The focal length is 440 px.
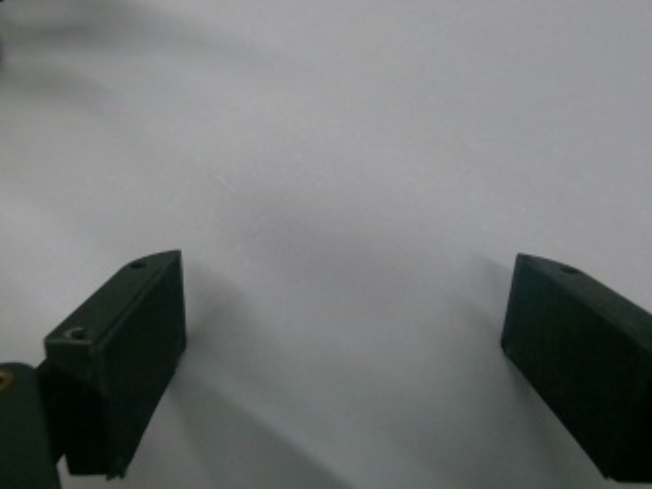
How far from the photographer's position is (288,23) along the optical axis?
0.160m

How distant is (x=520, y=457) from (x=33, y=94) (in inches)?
6.64

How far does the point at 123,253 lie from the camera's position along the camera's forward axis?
0.364ft

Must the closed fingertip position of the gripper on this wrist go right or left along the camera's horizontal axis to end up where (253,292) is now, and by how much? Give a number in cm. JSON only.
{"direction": "left", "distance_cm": 2.0}

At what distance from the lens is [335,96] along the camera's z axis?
0.143 m

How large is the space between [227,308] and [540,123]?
111 millimetres

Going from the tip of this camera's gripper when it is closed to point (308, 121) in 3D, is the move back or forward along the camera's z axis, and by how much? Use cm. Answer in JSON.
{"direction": "forward", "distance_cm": 2.4}

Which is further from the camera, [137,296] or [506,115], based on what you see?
[506,115]

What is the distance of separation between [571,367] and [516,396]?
0.034 m

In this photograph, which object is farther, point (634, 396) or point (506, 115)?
point (506, 115)

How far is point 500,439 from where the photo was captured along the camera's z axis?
0.094 metres

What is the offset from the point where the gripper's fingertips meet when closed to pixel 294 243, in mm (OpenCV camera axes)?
(-11, -7, 2)

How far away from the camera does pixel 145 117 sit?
135 mm

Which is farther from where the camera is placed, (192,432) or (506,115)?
(506,115)

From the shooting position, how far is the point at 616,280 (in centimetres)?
11.5

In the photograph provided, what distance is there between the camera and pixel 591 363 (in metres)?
0.065

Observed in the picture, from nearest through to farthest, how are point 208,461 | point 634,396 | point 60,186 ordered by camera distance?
1. point 634,396
2. point 208,461
3. point 60,186

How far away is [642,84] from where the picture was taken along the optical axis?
0.153 meters

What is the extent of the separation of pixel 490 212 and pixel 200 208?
3.10 inches

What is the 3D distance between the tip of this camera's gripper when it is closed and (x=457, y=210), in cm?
3.8

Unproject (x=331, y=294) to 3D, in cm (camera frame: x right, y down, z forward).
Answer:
(0.1, 1.2, 10.9)

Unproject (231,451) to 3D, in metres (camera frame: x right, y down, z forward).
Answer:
(-0.020, 0.042, 0.090)

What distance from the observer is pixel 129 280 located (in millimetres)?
73

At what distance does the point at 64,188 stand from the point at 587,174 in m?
0.150

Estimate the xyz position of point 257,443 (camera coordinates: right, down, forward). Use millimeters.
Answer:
(-14, 41, 91)

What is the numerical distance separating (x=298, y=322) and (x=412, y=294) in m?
0.029

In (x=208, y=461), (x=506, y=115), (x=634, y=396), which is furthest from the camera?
(x=506, y=115)
